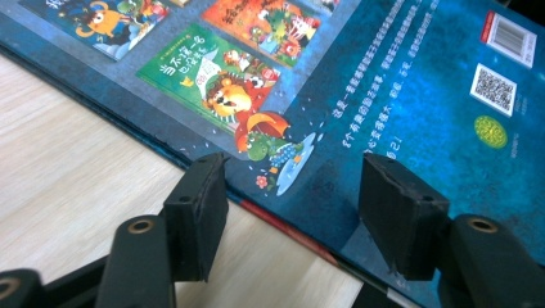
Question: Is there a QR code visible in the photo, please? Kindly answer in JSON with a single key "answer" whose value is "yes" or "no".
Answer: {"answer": "yes"}

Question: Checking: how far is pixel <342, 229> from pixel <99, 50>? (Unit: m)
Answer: around 0.126 meters

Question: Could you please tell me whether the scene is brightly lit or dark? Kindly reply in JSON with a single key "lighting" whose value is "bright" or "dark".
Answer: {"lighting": "bright"}

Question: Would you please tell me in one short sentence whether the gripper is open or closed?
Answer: The gripper is open.

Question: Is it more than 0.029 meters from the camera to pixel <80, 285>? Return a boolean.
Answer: true

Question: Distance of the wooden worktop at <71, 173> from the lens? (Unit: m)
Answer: around 0.120 meters

